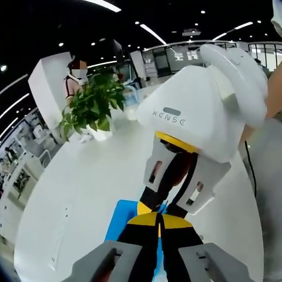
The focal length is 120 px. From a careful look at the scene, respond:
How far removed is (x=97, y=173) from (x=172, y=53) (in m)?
5.494

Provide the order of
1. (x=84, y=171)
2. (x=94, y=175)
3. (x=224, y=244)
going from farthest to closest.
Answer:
(x=84, y=171) → (x=94, y=175) → (x=224, y=244)

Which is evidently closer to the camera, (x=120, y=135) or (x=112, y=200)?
(x=112, y=200)

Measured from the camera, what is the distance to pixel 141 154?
0.468m

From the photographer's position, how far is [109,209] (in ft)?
1.064

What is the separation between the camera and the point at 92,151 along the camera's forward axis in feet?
2.090

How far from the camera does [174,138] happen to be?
0.066 metres

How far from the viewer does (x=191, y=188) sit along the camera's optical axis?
0.370ft

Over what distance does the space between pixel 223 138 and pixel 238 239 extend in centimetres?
26.9

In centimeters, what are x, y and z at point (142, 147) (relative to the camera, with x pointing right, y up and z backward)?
(0.8, -2.7, -50.2)

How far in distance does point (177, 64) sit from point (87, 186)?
18.130ft

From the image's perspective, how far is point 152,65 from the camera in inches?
183.35

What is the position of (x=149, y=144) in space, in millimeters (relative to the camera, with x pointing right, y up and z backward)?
(34, -16, -500)

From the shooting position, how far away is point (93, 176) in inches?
18.43

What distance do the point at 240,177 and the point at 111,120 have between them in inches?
24.51

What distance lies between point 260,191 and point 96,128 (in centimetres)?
67.0

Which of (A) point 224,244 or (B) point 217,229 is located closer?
(A) point 224,244

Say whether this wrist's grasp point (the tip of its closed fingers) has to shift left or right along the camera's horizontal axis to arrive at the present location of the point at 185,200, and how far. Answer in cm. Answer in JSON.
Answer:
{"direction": "right", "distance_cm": 2.4}

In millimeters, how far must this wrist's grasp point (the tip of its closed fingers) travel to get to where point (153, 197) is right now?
31

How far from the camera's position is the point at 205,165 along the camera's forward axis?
0.346 feet

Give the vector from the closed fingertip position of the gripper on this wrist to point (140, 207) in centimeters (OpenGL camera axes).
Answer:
(-2.4, -1.6, -3.7)

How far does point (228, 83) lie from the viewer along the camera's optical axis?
0.049 metres

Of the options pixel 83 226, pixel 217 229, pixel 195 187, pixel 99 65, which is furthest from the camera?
pixel 99 65

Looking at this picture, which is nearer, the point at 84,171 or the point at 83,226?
the point at 83,226

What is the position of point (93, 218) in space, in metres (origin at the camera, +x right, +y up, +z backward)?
(-0.159, -0.231, -0.312)

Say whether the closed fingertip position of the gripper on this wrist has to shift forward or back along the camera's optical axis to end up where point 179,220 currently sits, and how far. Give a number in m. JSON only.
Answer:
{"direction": "back", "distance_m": 0.021}

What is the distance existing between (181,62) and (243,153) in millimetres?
5414
